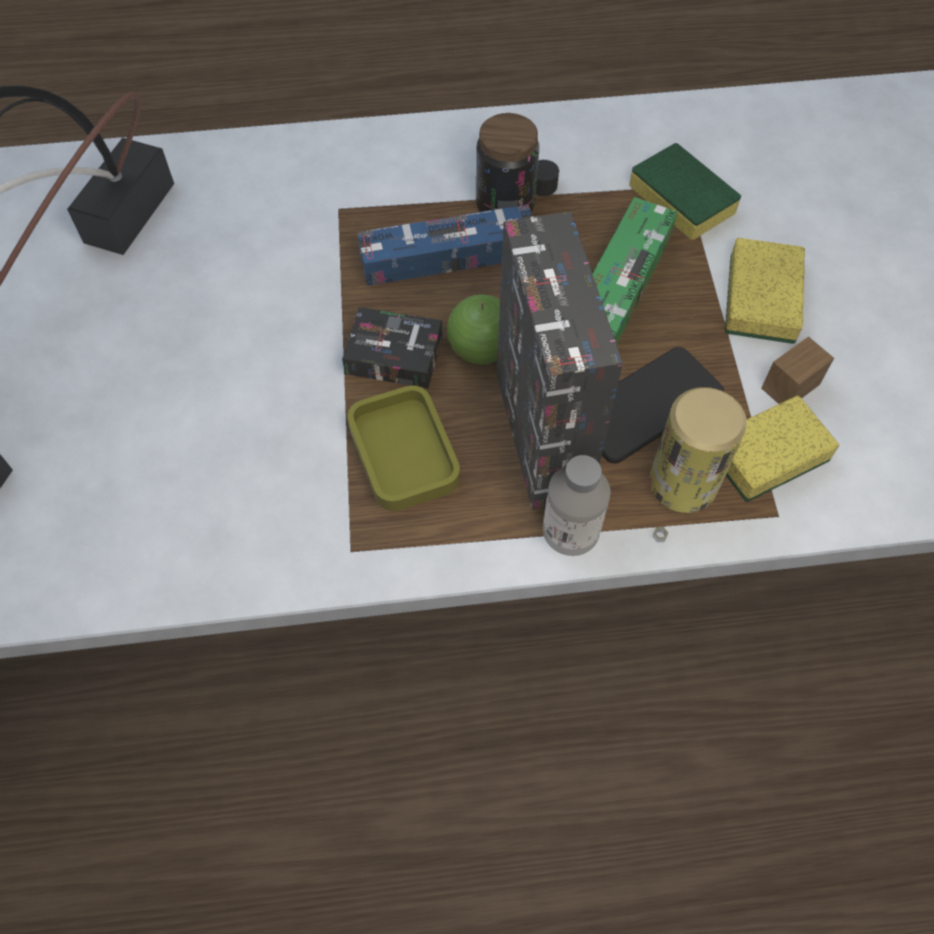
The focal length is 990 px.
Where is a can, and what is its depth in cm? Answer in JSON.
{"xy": [697, 449], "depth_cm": 84.3}
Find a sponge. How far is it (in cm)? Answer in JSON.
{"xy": [780, 448], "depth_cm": 94.4}
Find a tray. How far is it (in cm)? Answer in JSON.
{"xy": [403, 447], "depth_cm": 97.6}
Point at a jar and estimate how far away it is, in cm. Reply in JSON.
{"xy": [506, 162], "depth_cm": 105.1}
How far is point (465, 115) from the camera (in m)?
1.221
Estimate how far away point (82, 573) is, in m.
0.913
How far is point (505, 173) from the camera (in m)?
1.058
